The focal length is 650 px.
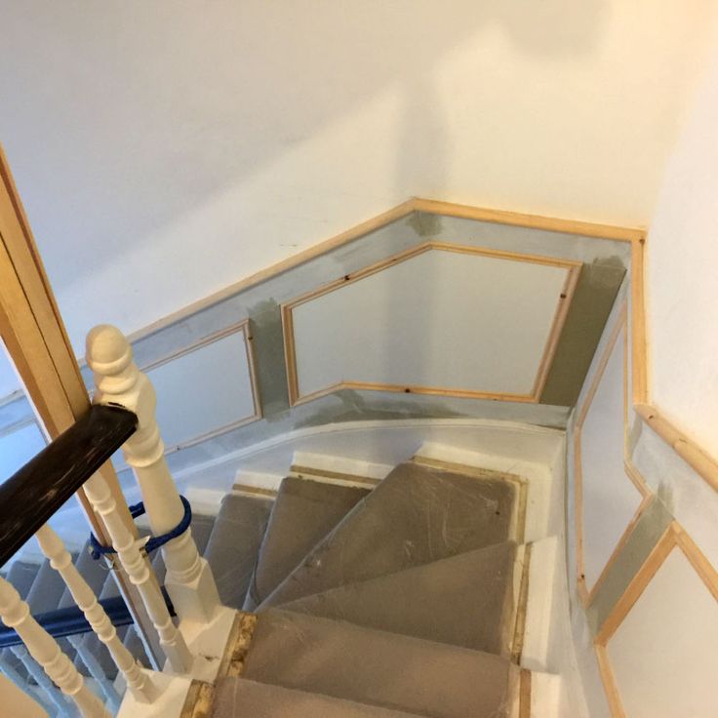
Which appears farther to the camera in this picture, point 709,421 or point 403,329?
point 403,329

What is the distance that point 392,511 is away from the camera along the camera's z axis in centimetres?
239

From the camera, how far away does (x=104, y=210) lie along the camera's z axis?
2018mm

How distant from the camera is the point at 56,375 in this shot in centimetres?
107

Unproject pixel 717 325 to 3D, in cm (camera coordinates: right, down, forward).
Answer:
(63, -6, 115)

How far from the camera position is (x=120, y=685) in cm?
225

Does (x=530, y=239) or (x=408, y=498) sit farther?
(x=408, y=498)

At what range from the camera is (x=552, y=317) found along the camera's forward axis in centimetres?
201

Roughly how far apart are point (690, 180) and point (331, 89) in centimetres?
88

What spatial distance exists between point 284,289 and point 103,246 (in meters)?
0.60

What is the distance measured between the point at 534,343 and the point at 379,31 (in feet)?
3.42

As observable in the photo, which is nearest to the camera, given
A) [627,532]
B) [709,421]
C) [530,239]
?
[709,421]

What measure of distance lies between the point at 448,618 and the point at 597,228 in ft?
3.98

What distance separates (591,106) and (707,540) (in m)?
1.05

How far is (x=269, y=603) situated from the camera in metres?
2.18

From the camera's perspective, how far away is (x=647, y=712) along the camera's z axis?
118 cm

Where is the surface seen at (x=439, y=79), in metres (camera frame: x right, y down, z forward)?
(0.20, -0.68, 1.60)

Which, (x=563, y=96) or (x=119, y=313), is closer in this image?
(x=563, y=96)

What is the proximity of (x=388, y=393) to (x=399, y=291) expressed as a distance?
18.5 inches

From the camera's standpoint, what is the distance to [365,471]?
105 inches

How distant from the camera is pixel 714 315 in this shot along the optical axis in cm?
117

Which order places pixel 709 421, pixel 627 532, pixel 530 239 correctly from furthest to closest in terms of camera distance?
pixel 530 239 > pixel 627 532 > pixel 709 421

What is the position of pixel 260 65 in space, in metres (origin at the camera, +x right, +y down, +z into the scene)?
(-0.25, -0.74, 1.65)
